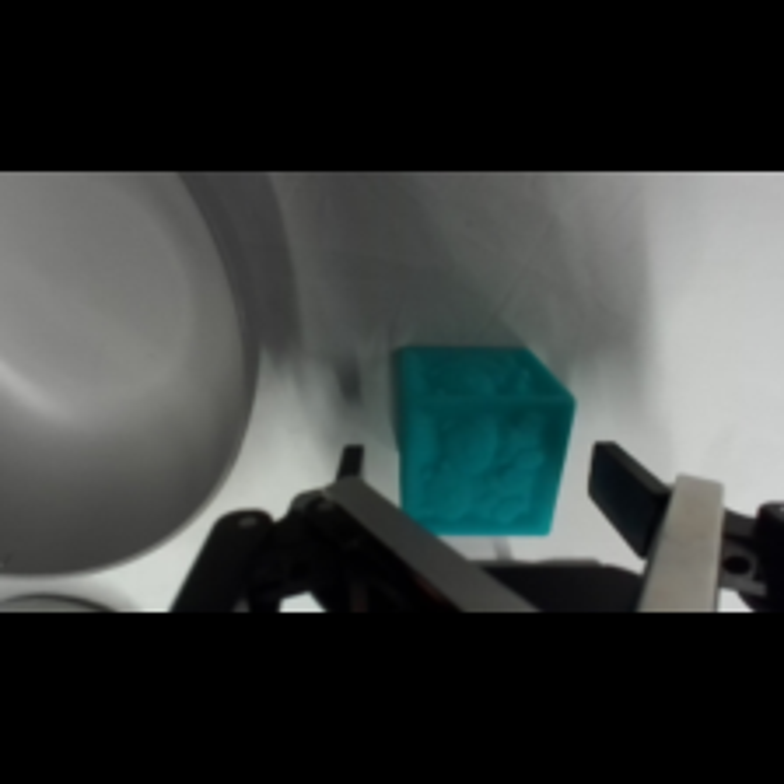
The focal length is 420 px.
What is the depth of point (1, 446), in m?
0.169
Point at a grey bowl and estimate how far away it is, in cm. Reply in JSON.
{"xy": [106, 376], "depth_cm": 17.6}
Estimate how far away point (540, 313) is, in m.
0.168
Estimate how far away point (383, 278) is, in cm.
16.3
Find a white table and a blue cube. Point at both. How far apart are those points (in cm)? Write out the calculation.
White table: pixel (701, 299), depth: about 16.6 cm
Blue cube: pixel (481, 439), depth: about 13.8 cm
Gap across the image: about 10.6 cm
Depth gap = 16.6 - 13.8 = 2.8 cm
Distance = sqrt(gap across the image^2 + depth gap^2) = sqrt(10.6^2 + 2.8^2) = 11.0 cm
